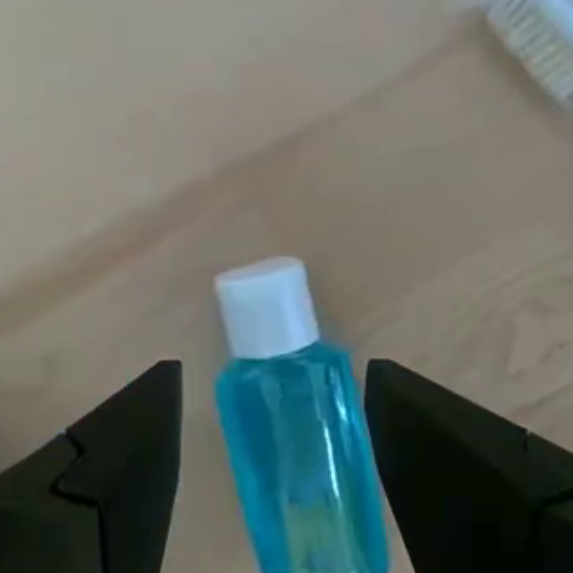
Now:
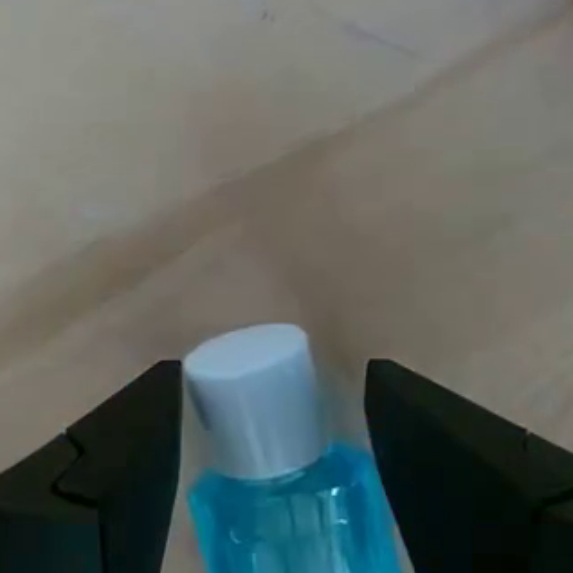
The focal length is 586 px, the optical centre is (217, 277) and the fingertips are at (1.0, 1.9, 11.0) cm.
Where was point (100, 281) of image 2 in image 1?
[137, 237]
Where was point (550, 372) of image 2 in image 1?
[467, 301]
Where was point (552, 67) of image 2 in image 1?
[458, 81]
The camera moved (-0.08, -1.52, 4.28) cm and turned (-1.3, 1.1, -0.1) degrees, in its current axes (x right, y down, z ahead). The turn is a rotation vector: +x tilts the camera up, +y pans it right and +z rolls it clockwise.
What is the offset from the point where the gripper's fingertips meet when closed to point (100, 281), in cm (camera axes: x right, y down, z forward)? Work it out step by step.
Match in image 1: (137, 237)
Lens distortion: small
With the camera's turn undone = (137, 237) rotated by (1.3, -1.1, 0.1) degrees = (125, 223)
Disparity in y = 223 - 281 = -58 px
Pixels from centre = 223 - 277 = -54 px
Depth = (focal length · move down - pixels from centre · move ahead) / disparity = (586 · (-1.52) - (-54) · 4.28) / (-58) = (-890.72 - (-231.12)) / (-58) = -659.6 / (-58) = 11.4 cm
Right of the camera = (x - centre x) · depth / focal length = (100 - 217) · 11.4 / 586 = -2.3 cm
Down from the camera = (y - centre y) · depth / focal length = (281 - 277) · 11.4 / 586 = 0.1 cm
Offset = (right, down, depth) - fingertips = (-2.3, 0.1, 11.4) - (1.0, 1.9, 11.0) = (-3.3, -1.8, 0.4) cm
Between the fingers? maybe
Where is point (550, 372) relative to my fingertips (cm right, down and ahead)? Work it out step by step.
Match in image 1: (467, 301)
Lens distortion: small
With the camera's turn undone = (467, 301) rotated by (1.3, -1.1, 0.1) degrees = (454, 288)
Disparity in x = 454 - 550 = -96 px
Pixels from centre = 454 - 217 = 237 px
Depth = (focal length · move right - pixels from centre · move ahead) / disparity = (586 · (-0.08) - 237 · 4.28) / (-96) = (-46.88 - 1014.36) / (-96) = -1061.24 / (-96) = 11.1 cm
Right of the camera = (x - centre x) · depth / focal length = (550 - 217) · 11.1 / 586 = 6.3 cm
Down from the camera = (y - centre y) · depth / focal length = (372 - 277) · 11.1 / 586 = 1.8 cm
Offset = (right, down, depth) - fingertips = (6.3, 1.8, 11.1) - (1.0, 1.9, 11.0) = (5.3, -0.1, 0.1) cm
Between the fingers? no
